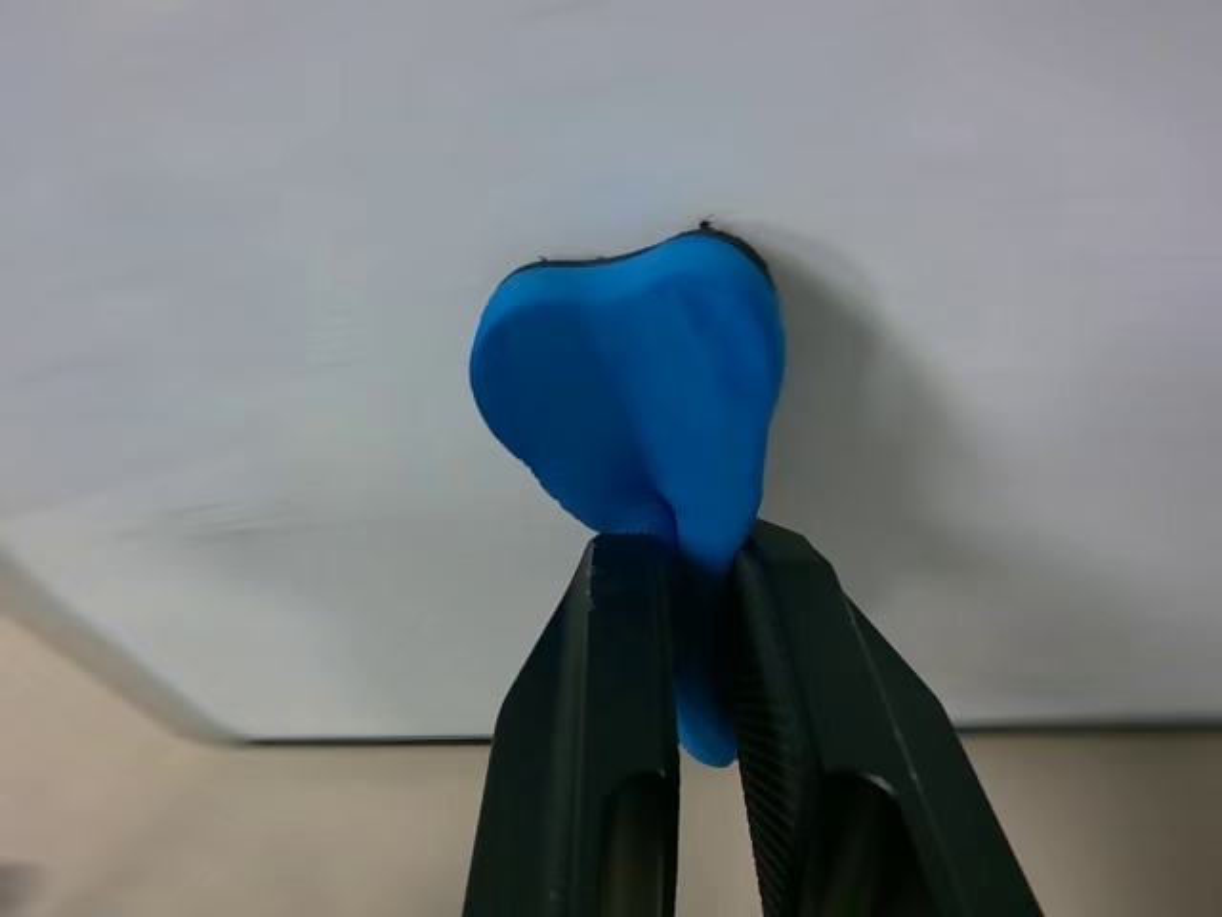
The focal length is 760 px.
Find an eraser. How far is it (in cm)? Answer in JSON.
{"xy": [631, 383], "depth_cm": 8.0}
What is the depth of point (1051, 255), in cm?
7.9
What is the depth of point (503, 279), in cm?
9.1
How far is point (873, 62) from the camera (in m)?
0.069
